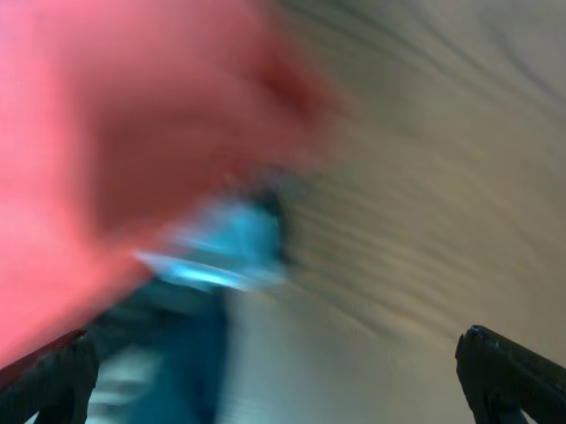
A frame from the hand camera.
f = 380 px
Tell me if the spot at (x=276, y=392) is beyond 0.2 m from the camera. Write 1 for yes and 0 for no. 1
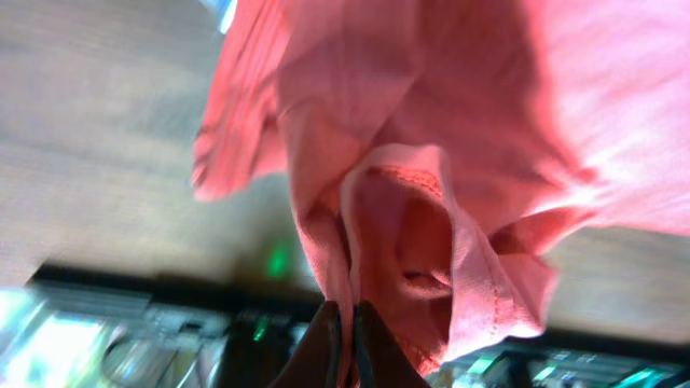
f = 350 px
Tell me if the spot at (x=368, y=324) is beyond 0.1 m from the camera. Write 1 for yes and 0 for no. 0
